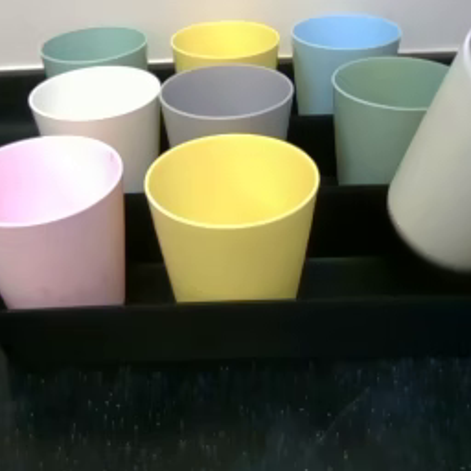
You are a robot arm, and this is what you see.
If the robot picked up the black tray at <381, 304>, it would carry it to the pink cup at <39, 190> by moving it to the left in the frame.
In this photo, the way the yellow cup at <230, 186> must go, left or right, to reach the pink cup at <39, 190> is left.
The way the pink cup at <39, 190> must go, vertically in the frame, to land at the black tray at <381, 304> is down.
